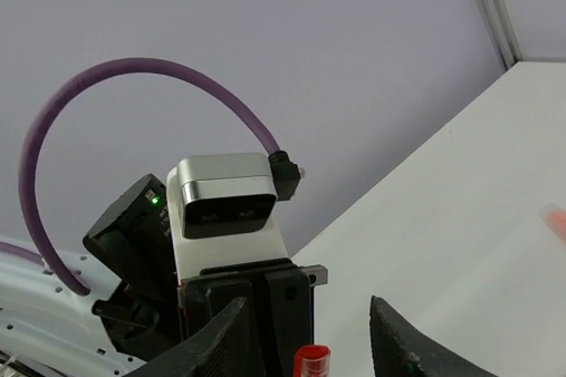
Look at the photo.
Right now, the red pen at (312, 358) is 1.6 centimetres from the gripper tips.
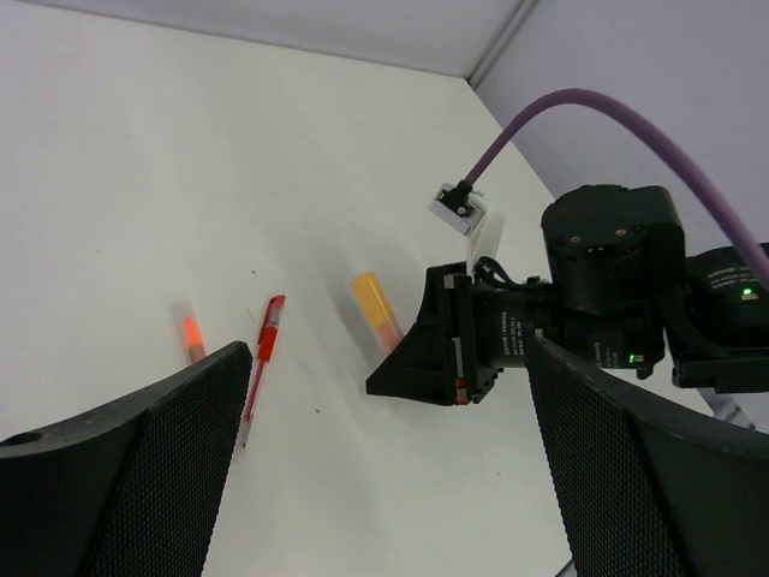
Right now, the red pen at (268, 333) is 26.0 centimetres from the gripper tips.
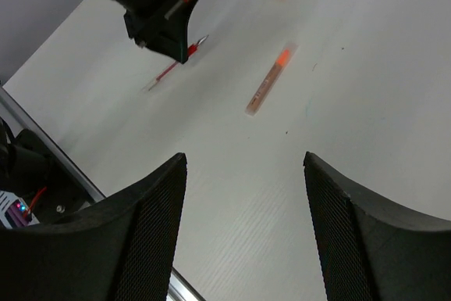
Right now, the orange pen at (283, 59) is 29.7 centimetres from the gripper tips.
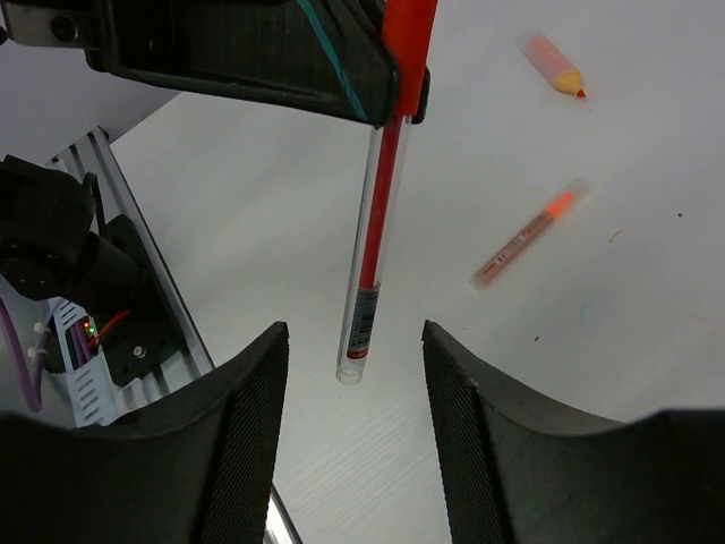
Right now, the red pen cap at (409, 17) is 9.5 centimetres from the gripper tips.
